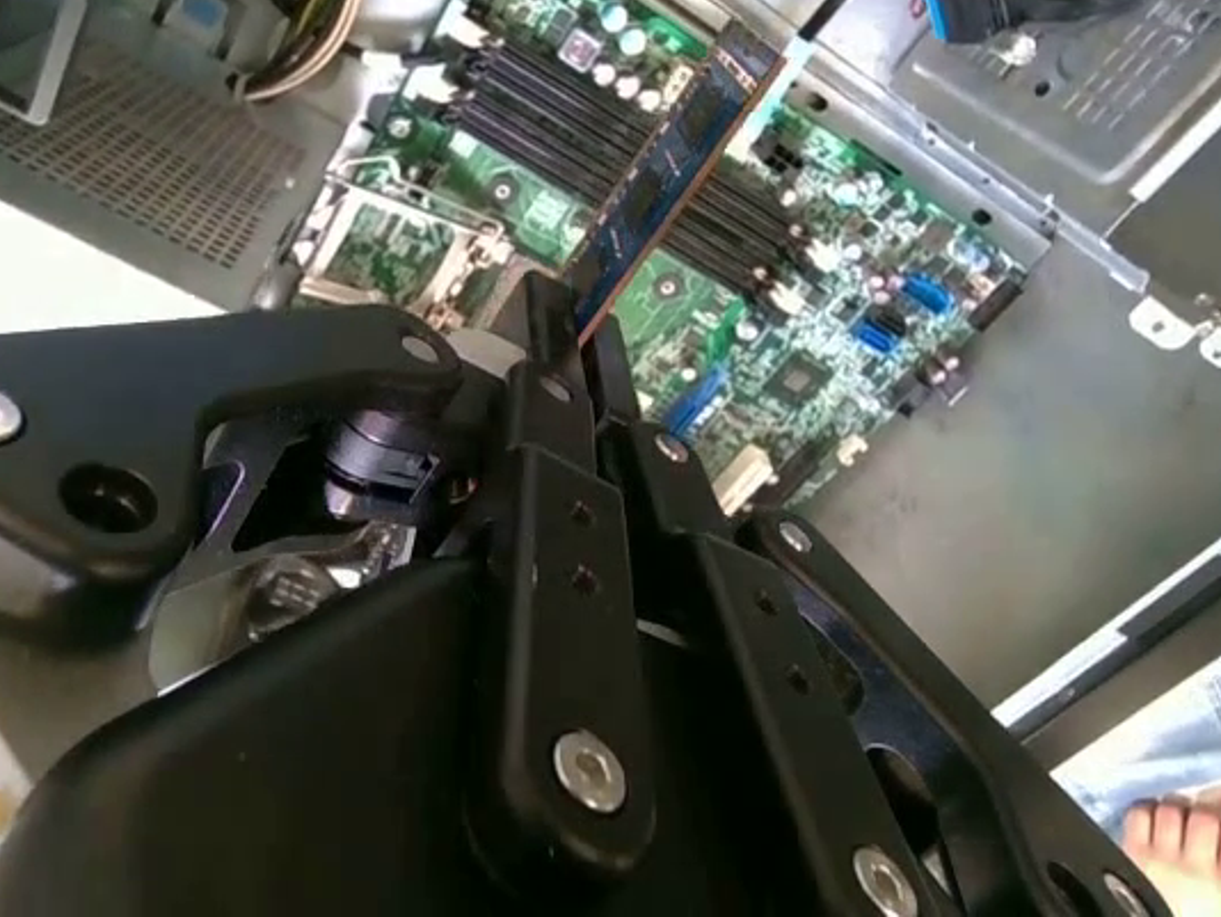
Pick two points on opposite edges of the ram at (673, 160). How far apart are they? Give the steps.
Physical span ≈ 5.0 cm
Opposite edges: (578, 294), (760, 39)
Apparent span = √((760 - 578)² + (294 - 39)²) = 313 px
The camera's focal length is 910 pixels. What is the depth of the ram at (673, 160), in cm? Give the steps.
Distance = focal length · physical span / apparent span = 910 · 5.0 / 313 = 14.5 cm
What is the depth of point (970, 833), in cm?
8.6
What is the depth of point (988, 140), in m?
0.258
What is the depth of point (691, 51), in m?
0.309
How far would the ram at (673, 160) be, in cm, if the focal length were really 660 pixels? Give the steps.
Distance = focal length · physical span / apparent span = 660 · 5.0 / 313 = 10.5 cm
